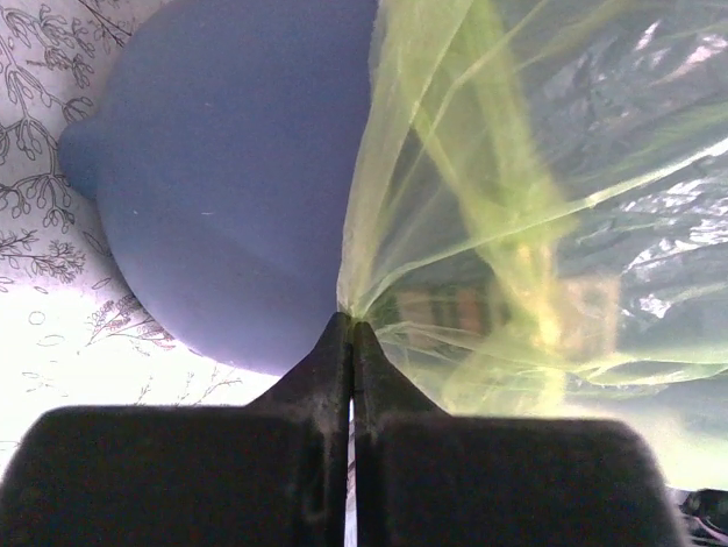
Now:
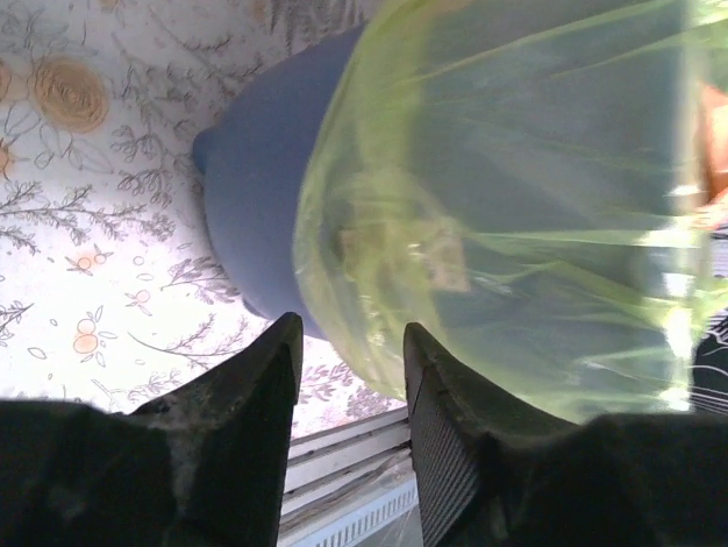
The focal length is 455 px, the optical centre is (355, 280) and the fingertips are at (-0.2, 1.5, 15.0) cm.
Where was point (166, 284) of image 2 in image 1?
[84, 344]
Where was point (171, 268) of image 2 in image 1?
[88, 319]
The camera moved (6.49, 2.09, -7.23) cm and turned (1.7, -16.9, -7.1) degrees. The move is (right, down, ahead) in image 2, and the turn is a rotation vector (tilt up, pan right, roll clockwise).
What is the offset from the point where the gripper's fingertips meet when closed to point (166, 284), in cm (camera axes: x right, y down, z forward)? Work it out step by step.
Match in image 1: (84, 344)
Lens distortion: small
With the camera's turn undone = (84, 344) rotated by (-1.7, 16.9, 7.1) degrees = (236, 327)
Disparity in x = 236 - 166 = 70 px
Pixels from centre = 236 - 355 = -119 px
Depth = (focal length * move right - pixels from centre * move ahead) / disparity = (455 * 6.49 - (-119) * (-7.23)) / 70 = (2952.95 - 860.37) / 70 = 2092.58 / 70 = 29.9 cm
Right of the camera = (x - centre x) * depth / focal length = (166 - 355) * 29.9 / 455 = -12.4 cm
Down from the camera = (y - centre y) * depth / focal length = (284 - 280) * 29.9 / 455 = 0.3 cm
From the fingertips = (right, down, depth) - fingertips = (-12.4, 0.3, 29.9) - (-0.2, 1.5, 15.0) = (-12.2, -1.2, 14.9) cm
Between the fingers? no
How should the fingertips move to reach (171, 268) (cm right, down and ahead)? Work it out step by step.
Match in image 1: (88, 319)
Lens distortion: small
With the camera's turn undone = (88, 319) rotated by (-1.7, 16.9, 7.1) degrees = (242, 306)
Disparity in x = 242 - 171 = 71 px
Pixels from centre = 242 - 355 = -113 px
Depth = (focal length * move right - pixels from centre * move ahead) / disparity = (455 * 6.49 - (-113) * (-7.23)) / 71 = (2952.95 - 816.99) / 71 = 2135.96 / 71 = 30.1 cm
Right of the camera = (x - centre x) * depth / focal length = (171 - 355) * 30.1 / 455 = -12.2 cm
Down from the camera = (y - centre y) * depth / focal length = (268 - 280) * 30.1 / 455 = -0.8 cm
From the fingertips = (right, down, depth) - fingertips = (-12.2, -0.8, 30.1) - (-0.2, 1.5, 15.0) = (-12.0, -2.3, 15.1) cm
Between the fingers? no
